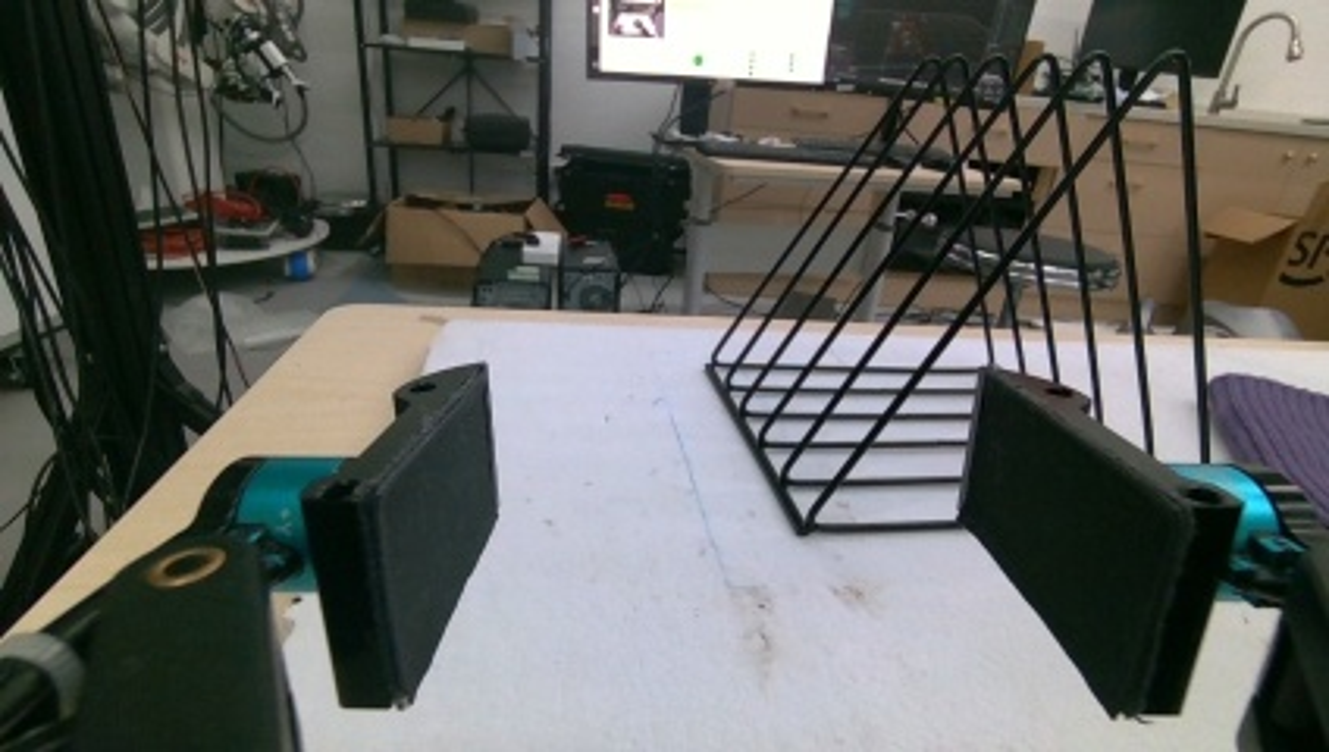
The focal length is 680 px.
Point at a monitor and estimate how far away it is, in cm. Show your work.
Pixel: (713, 36)
Endpoints: (587, 67), (822, 67)
Apparent size = 822 - 587 = 235 px
Physical size ≈ 60.3 cm
Depth = focal length · physical size / apparent size = 680 · 60.3 / 235 = 174.5 cm
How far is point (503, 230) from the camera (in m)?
2.49
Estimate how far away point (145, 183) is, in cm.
230.3
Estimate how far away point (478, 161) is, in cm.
311.9
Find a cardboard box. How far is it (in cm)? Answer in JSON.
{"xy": [1264, 261], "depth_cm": 251.0}
